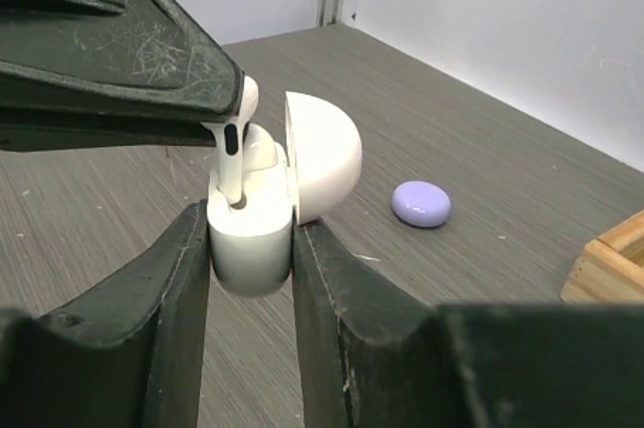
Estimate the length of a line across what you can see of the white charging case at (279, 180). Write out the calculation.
Real size ≈ 4.9 cm
Edges: (214, 269), (335, 107)
Size in the image = √((335 − 214)² + (269 − 107)²) = 202 px
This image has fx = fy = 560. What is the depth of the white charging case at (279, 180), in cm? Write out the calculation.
Depth = focal length × real size / size in the image = 560 × 4.9 / 202 = 13.6 cm
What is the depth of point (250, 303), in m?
0.385
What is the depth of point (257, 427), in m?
0.310
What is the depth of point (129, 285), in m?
0.091
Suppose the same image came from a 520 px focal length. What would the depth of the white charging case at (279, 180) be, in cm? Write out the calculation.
Depth = focal length × real size / size in the image = 520 × 4.9 / 202 = 12.6 cm
